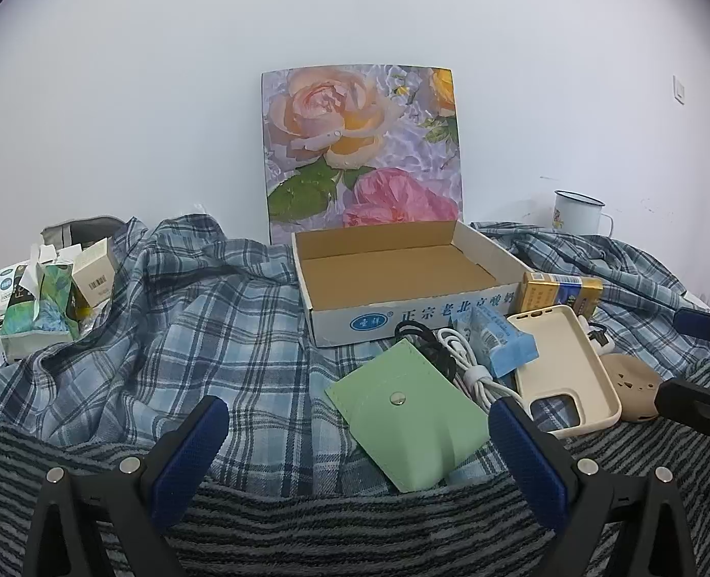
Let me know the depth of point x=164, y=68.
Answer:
About 35.4 centimeters from the camera.
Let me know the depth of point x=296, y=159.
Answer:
Its depth is about 43.0 centimeters.
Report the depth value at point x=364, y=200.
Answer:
Somewhere near 45.3 centimeters.
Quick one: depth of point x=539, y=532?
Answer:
I'd estimate 9.8 centimeters.
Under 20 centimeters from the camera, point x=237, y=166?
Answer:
nope
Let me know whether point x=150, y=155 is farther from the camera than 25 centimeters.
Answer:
yep
